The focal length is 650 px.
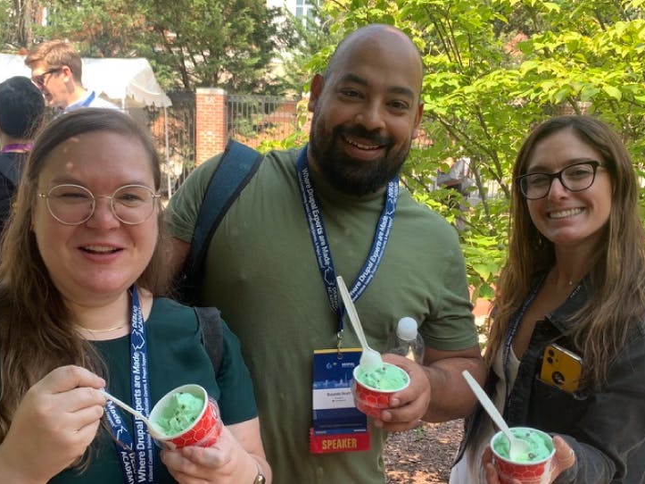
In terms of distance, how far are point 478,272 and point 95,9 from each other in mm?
19452

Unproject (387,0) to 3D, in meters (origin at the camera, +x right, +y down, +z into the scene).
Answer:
(0.39, -1.44, 3.90)

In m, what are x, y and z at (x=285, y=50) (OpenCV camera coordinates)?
(-1.26, -6.57, 22.23)

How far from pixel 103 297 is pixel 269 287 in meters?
0.56

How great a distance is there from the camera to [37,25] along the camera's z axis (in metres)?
19.8

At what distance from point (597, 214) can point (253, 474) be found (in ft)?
4.62

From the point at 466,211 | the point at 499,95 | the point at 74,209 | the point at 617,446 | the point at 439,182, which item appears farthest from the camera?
the point at 439,182

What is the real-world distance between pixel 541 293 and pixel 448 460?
2.95m

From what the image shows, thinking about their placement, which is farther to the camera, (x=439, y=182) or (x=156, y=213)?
(x=439, y=182)

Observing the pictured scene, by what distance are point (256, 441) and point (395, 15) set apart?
9.27 feet

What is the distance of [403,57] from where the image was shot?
2.09 meters

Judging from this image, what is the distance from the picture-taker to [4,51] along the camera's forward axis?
1928cm

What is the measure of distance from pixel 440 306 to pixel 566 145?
69cm

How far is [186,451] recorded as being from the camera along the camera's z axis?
1304 mm

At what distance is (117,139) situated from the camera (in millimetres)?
1476

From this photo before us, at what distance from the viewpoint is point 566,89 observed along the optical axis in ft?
10.5

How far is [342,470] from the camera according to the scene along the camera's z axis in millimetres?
1994

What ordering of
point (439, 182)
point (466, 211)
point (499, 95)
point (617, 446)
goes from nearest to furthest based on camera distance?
point (617, 446)
point (499, 95)
point (466, 211)
point (439, 182)

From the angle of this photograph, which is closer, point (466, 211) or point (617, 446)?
point (617, 446)

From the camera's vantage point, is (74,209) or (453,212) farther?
(453,212)

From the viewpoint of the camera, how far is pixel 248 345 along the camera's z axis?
1.94 metres

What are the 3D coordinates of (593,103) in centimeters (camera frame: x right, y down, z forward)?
(155, -79, 379)

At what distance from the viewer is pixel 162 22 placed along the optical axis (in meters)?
20.5
